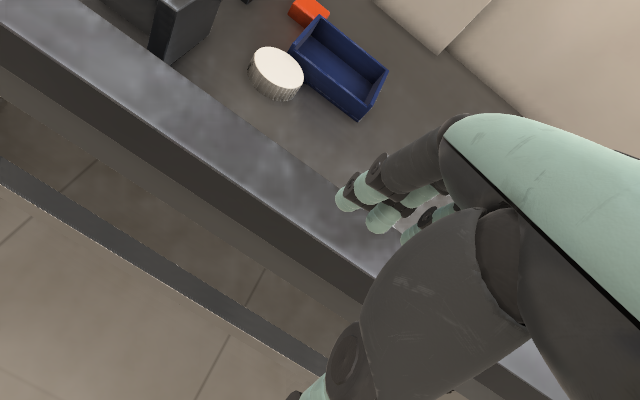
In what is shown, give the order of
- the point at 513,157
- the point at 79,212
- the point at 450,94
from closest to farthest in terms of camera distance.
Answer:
the point at 513,157 → the point at 450,94 → the point at 79,212

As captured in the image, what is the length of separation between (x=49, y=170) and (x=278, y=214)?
3.369 feet

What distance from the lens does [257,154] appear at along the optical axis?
0.362 m

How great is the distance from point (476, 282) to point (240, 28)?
52.0 cm

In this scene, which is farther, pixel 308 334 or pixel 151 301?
pixel 308 334

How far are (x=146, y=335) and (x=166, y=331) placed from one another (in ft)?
0.161

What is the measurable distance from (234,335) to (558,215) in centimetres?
91.2

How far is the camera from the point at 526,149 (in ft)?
0.265

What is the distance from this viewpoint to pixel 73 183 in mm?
1097

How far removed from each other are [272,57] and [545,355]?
474mm

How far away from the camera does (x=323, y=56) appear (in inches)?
22.43

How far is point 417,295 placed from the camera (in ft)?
0.254

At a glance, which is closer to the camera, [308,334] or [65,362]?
[65,362]

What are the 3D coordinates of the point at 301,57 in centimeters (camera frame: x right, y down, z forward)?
(-2.4, -18.2, 50.2)

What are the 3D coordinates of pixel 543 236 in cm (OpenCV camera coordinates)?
(3.6, 0.6, 6.3)

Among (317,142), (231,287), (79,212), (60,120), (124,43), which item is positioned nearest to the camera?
(124,43)

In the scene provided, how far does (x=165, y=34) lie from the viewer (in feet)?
1.231

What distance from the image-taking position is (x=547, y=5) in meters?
0.697

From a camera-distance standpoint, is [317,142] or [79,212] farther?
[79,212]

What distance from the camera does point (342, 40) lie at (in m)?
0.567

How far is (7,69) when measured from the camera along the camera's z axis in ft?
1.087

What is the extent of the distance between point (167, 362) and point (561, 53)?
1123 millimetres

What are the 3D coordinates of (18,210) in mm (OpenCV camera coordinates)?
(-766, 27, 999)
